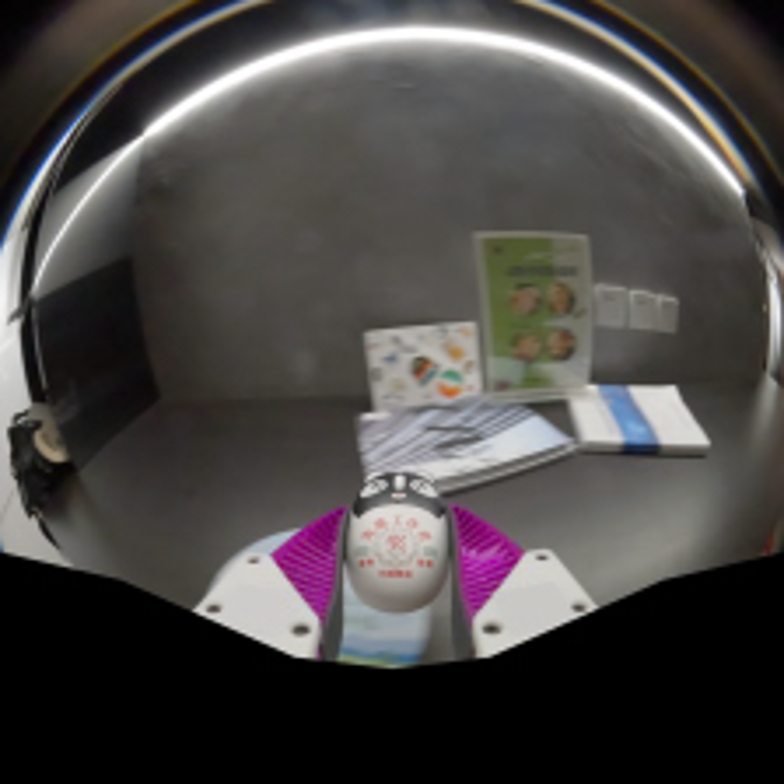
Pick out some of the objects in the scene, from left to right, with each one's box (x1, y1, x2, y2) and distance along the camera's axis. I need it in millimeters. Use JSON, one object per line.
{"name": "blue and white book", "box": [210, 528, 434, 668], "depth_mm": 194}
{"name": "striped magazine", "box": [357, 399, 578, 494], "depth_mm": 445}
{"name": "white patterned card", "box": [364, 322, 483, 410], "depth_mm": 576}
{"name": "white wall socket", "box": [595, 284, 630, 329], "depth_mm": 511}

